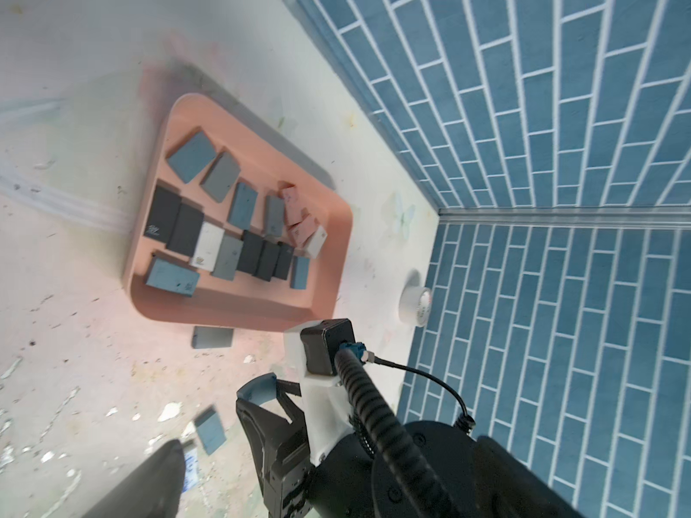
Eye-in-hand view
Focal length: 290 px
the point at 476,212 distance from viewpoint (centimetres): 85.0
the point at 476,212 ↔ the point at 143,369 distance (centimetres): 84.0
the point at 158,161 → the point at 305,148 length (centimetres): 20.7
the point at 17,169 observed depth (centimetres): 19.1
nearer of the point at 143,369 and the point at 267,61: point at 143,369
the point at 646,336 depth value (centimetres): 62.1
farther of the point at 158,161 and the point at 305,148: point at 305,148
